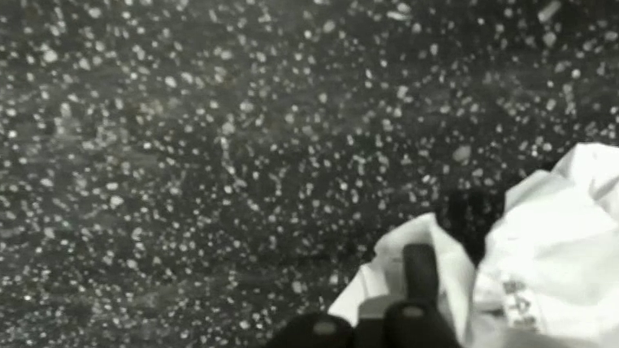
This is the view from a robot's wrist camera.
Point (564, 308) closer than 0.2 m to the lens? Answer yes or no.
yes
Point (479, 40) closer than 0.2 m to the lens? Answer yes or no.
yes
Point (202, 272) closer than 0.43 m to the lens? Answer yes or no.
yes
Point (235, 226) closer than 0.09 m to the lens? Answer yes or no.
no
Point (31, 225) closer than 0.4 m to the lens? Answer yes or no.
yes
